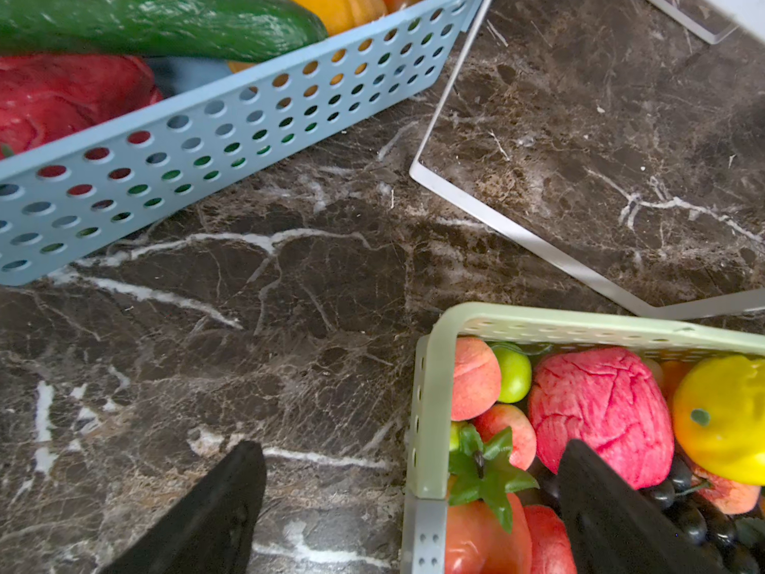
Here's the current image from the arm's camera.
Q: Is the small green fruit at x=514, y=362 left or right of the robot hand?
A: right
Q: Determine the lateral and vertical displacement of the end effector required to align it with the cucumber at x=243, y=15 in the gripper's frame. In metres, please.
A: left 0.061 metres; up 0.109 metres
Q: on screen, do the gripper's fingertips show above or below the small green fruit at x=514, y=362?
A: below
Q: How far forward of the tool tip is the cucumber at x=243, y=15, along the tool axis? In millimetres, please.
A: ~97 millimetres
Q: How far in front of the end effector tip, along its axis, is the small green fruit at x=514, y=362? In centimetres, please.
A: ~8.4 centimetres
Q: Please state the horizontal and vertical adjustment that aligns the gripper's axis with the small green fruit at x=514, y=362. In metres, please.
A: right 0.059 metres; down 0.041 metres
